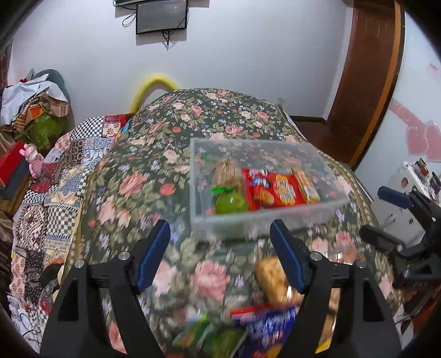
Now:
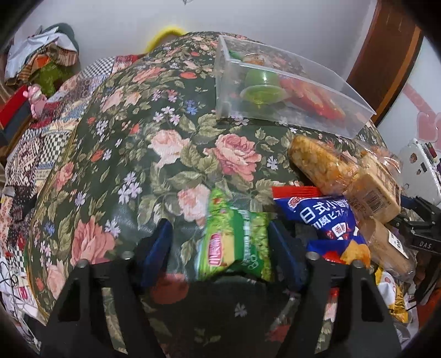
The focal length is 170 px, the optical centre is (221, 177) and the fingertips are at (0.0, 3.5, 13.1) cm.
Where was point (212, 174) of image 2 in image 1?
[194, 298]
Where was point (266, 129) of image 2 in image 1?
[235, 250]
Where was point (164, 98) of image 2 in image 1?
[149, 227]
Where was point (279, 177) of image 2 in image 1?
[243, 292]
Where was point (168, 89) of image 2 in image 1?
[151, 213]
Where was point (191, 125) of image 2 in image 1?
[175, 252]
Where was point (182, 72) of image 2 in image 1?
[162, 184]
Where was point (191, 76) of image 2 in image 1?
[170, 190]
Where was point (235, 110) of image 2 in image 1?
[210, 233]
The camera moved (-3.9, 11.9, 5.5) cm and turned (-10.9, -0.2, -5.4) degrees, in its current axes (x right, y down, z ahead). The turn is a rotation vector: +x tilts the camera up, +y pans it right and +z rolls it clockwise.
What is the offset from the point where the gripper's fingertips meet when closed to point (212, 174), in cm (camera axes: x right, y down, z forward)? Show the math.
In image 1: (194, 298)
Lens distortion: too large to triangulate
Depth ≈ 14.9 cm
Right of the camera = (x - centre x) * depth / focal length = (212 - 221) * 14.9 / 170 = -0.8 cm
Down from the camera = (y - centre y) * depth / focal length = (174 - 177) * 14.9 / 170 = -0.3 cm
Offset = (right, down, depth) - fingertips = (-0.8, -0.3, 14.9) - (0.0, 3.5, 13.1) = (-0.8, -3.8, 1.8) cm
Between the fingers? no
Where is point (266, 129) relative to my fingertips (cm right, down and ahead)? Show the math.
In image 1: (235, 250)
Lens distortion: too large to triangulate
Depth ≈ 19.2 cm
Right of the camera ≈ 5.4 cm
Down from the camera ≈ -5.7 cm
Offset = (right, down, depth) - fingertips = (5.4, -5.7, 19.2) - (0.0, 3.5, 13.1) = (5.4, -9.2, 6.1) cm
Between the fingers? no
